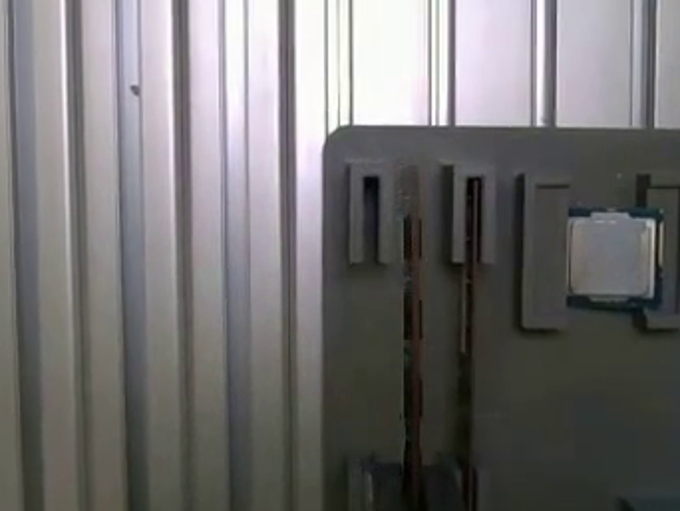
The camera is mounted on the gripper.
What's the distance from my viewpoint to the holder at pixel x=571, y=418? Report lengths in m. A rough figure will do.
0.30 meters
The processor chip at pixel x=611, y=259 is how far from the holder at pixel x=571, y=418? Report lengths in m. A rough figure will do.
0.06 meters
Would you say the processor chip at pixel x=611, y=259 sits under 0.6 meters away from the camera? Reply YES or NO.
YES
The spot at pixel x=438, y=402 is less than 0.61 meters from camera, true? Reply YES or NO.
YES
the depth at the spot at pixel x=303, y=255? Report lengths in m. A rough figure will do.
0.30 meters
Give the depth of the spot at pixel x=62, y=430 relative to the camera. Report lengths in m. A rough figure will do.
0.30 meters
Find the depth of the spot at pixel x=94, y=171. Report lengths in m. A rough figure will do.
0.30 meters
